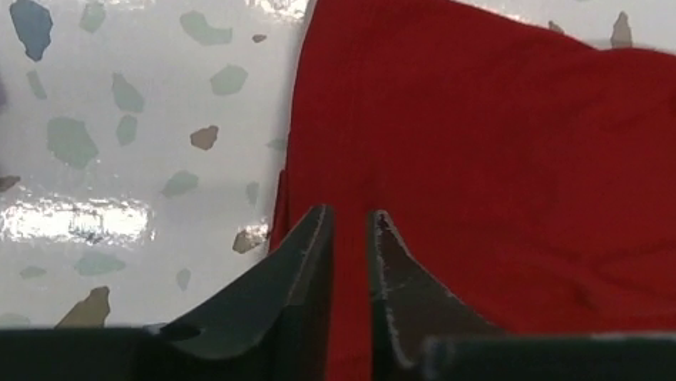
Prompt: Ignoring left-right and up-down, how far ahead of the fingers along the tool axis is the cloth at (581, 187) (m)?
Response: 0.059 metres.

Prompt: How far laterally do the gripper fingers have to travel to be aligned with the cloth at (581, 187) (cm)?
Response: 9.6 centimetres right.

